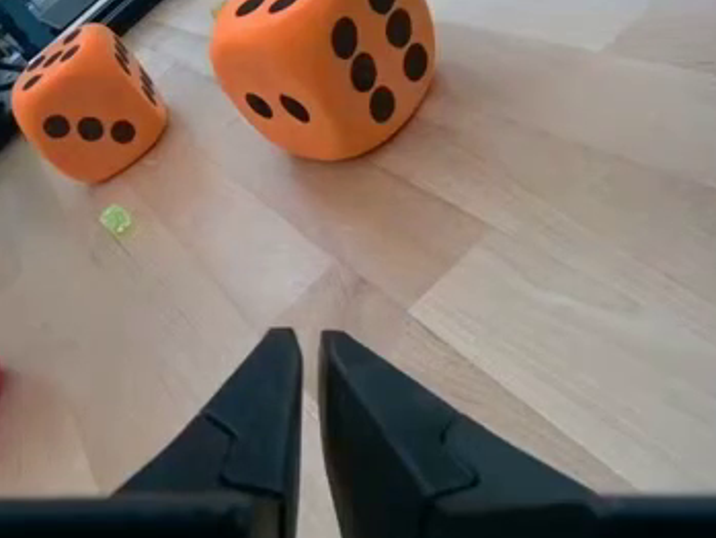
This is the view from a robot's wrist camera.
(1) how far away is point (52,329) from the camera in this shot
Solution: 36.1 centimeters.
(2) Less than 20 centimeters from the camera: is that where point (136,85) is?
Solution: No.
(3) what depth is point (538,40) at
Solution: 32.3 centimeters.
